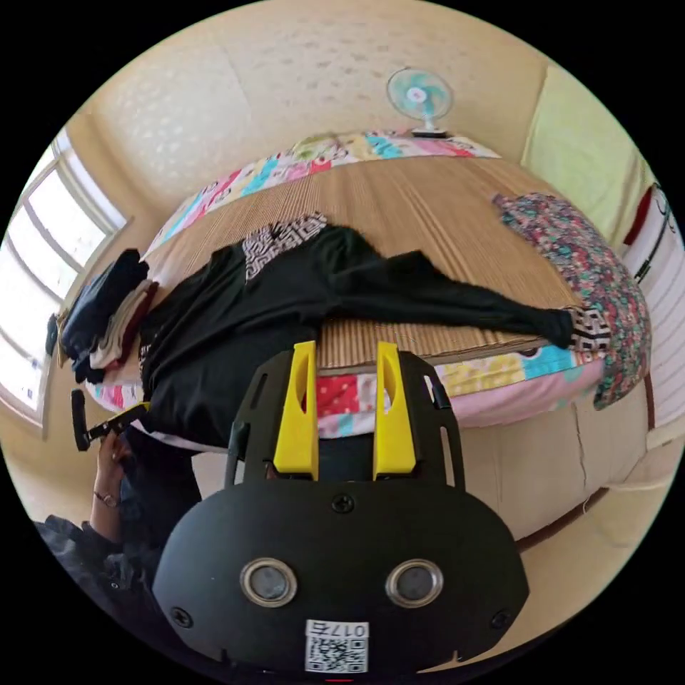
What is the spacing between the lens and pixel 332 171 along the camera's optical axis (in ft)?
2.144

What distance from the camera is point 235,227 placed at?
23.46 inches

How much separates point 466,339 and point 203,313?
53.5 centimetres

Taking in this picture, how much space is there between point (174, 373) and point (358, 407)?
15.76 inches

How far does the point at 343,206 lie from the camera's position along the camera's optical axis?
49.0cm

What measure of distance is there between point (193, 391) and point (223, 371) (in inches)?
3.31

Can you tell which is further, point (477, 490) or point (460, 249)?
point (477, 490)

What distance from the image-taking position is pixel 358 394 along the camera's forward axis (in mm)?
273

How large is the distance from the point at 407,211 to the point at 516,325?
38.2 cm

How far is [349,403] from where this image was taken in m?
0.274

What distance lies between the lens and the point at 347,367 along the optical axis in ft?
0.930

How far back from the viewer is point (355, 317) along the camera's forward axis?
0.318 meters

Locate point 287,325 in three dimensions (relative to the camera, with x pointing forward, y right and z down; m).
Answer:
(0.328, -0.094, -0.039)

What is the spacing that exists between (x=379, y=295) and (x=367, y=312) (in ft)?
0.121

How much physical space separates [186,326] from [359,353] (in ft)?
1.371

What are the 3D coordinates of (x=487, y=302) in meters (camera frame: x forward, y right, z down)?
(0.263, 0.228, -0.074)

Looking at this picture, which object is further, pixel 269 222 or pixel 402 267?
pixel 269 222

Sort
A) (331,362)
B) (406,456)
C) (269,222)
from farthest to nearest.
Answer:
(269,222) > (331,362) > (406,456)

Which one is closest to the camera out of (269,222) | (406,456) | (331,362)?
(406,456)

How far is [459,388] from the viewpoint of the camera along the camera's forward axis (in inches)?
9.56

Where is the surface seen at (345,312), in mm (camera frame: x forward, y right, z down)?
(314, 4, -57)

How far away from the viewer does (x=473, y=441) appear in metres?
0.778

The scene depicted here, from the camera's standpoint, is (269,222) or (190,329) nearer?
(190,329)
